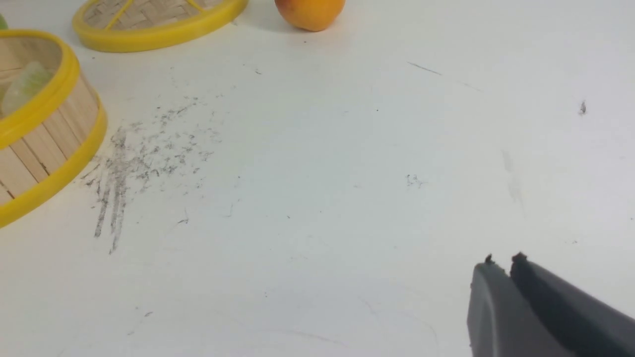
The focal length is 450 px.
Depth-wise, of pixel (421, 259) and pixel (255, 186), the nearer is pixel (421, 259).
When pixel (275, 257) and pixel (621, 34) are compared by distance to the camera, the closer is pixel (275, 257).
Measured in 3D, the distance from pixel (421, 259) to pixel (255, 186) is 5.2 inches.
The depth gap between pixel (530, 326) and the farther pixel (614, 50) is 12.1 inches.
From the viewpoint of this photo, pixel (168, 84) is 17.9 inches away.
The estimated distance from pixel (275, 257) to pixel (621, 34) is 14.8 inches.
